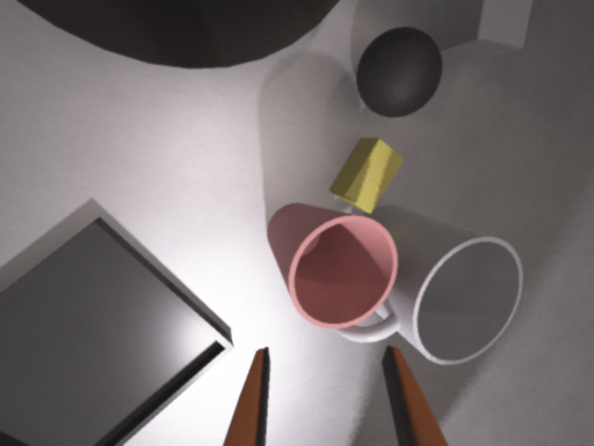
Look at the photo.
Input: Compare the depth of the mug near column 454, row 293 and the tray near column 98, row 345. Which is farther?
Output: mug
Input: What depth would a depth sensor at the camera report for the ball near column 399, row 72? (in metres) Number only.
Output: 0.195
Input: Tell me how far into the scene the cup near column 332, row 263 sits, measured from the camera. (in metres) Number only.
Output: 0.235
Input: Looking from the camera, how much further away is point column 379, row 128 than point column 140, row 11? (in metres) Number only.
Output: 0.081
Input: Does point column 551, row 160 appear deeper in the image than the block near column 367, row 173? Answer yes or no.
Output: Yes.
